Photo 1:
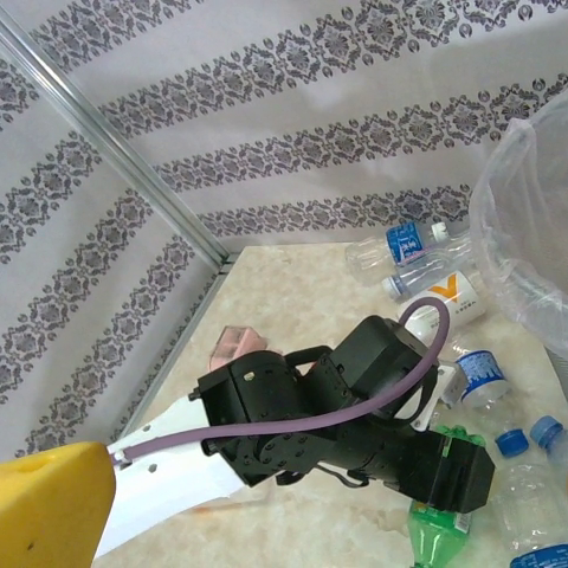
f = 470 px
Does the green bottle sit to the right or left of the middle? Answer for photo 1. Right
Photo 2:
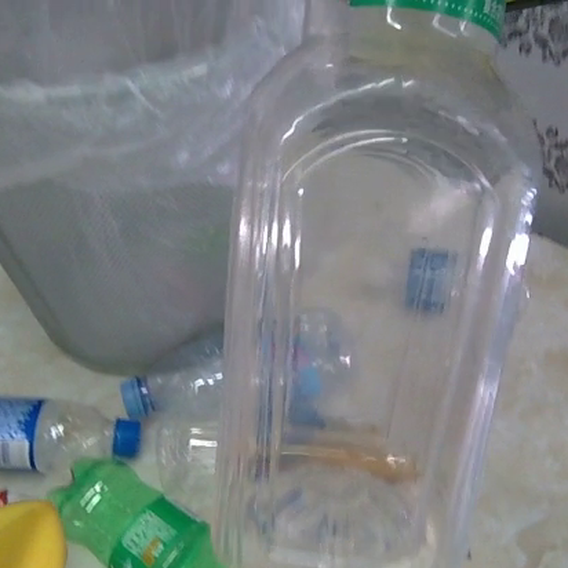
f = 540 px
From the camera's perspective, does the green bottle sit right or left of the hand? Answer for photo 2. Left
